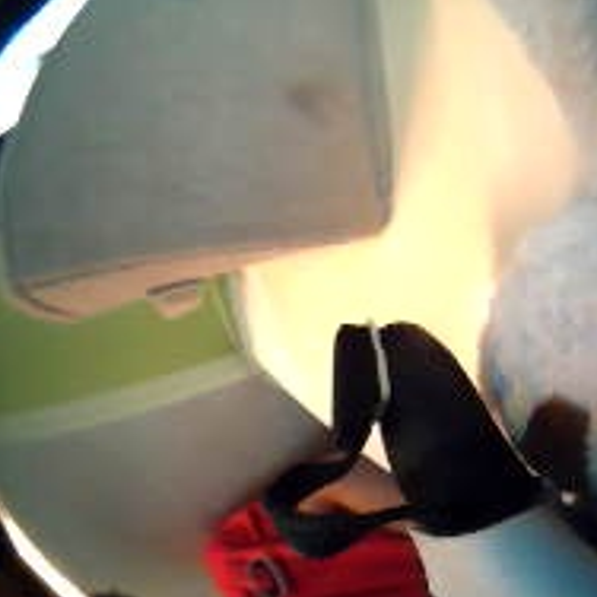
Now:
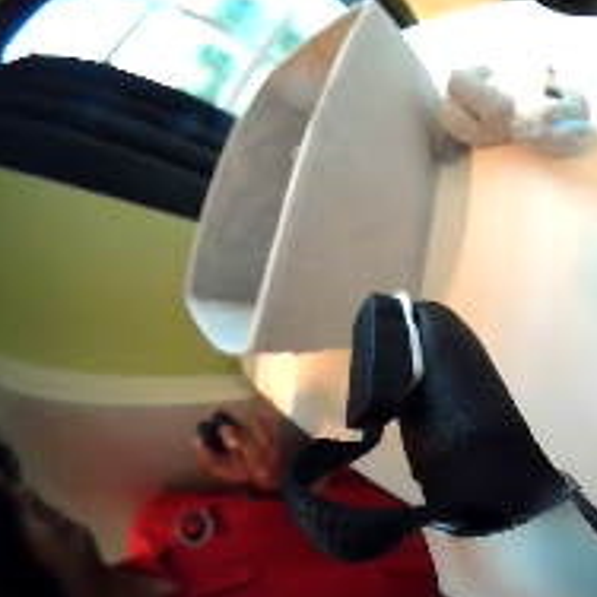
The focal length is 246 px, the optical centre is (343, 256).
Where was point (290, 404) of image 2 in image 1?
[295, 381]
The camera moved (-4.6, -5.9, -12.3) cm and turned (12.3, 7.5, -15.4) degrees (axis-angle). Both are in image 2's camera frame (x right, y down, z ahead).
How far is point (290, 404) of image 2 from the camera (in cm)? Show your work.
In image 1: (295, 381)
Lens distortion: too large to triangulate
Depth ≈ 33.1 cm
